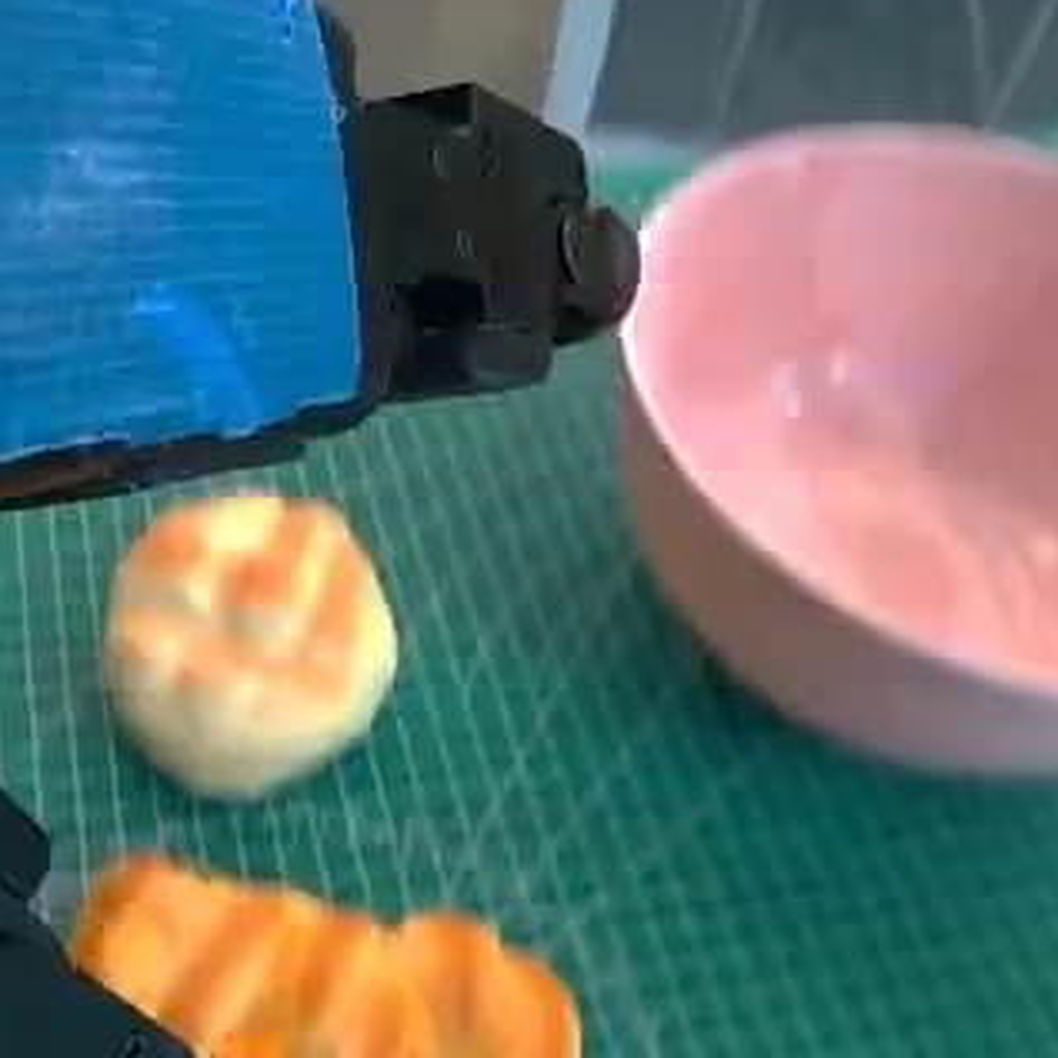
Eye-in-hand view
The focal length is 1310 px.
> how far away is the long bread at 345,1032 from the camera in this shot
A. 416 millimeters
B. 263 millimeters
B
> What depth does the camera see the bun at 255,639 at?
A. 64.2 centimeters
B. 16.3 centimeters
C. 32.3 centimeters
C
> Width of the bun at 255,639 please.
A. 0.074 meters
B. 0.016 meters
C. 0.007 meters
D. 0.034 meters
A
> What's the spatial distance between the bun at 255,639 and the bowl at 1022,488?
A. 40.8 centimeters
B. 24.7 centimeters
B
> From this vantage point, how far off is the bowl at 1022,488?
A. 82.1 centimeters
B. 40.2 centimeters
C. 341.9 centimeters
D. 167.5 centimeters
B
